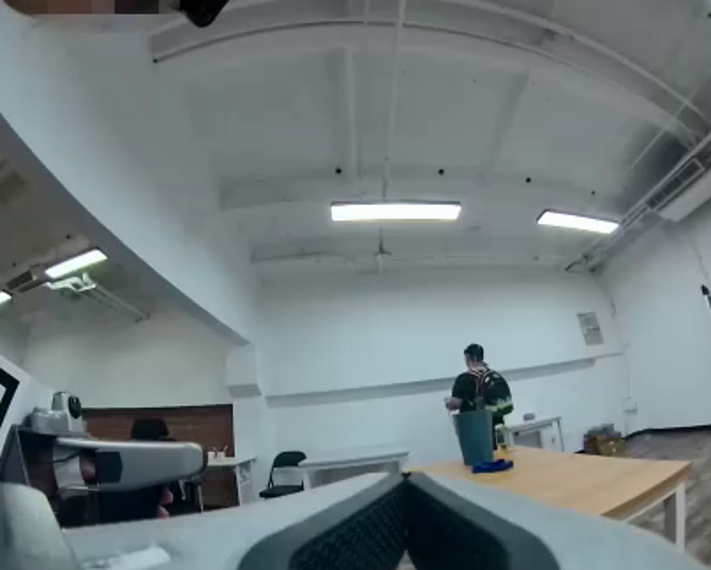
Give the depth of the spot at column 547, row 390 relative to the camera. Answer in meters. Reply in plain English.
=> 2.92 m, roughly.
depth of the spot at column 233, row 288
Answer in meters. Reply in plain English.
=> Depth: 2.96 m.
Which sits further from the lens, the spot at column 521, row 290 or the spot at column 359, row 209? Reply in plain English.
=> That would be the spot at column 521, row 290.
i need the depth for the spot at column 643, row 429
Answer in meters. Reply in plain English.
=> Approximately 2.23 m.
Judging by depth only, is the spot at column 528, row 159 nearer to the viewer than the spot at column 574, row 304? Yes or no?
=> Yes.
If I drew a straight line from the spot at column 521, row 290 to the spot at column 359, row 209, how long would it be in meters? Reply in plain English.
=> ~2.84 m
Calculate the distance from the spot at column 643, row 429 to the spot at column 528, row 159. Answer in meters. Reply in plain English.
=> Looks like 4.42 m.
